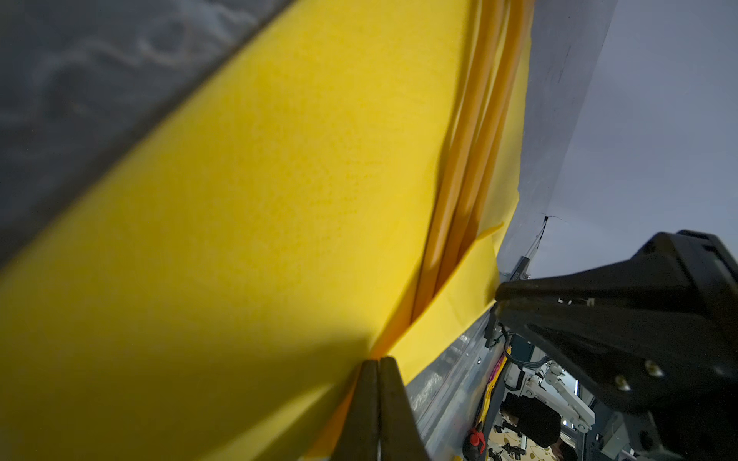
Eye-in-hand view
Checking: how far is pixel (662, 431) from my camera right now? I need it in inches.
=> 4.8in from the camera.
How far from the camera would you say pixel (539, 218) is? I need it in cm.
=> Its depth is about 46.0cm.
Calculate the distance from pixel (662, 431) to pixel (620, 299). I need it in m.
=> ~0.060m
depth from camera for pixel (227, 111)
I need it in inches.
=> Pixel (227, 111) sits about 1.6in away.
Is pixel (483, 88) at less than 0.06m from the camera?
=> No.
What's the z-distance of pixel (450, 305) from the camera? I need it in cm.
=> Looks like 12.7cm.
